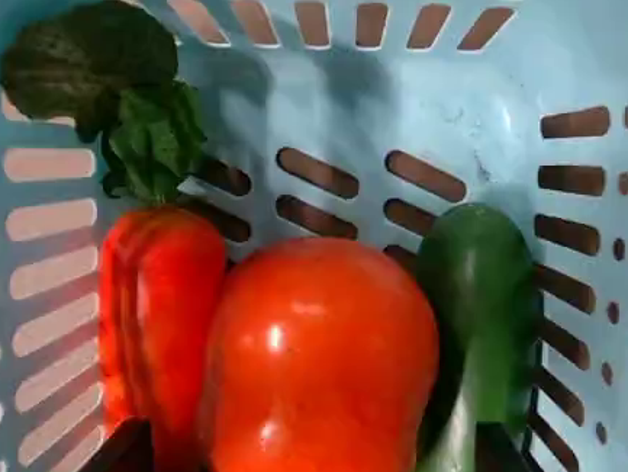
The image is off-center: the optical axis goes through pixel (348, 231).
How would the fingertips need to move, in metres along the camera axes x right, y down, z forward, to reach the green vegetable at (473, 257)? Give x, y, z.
(0.049, -0.046, 0.028)
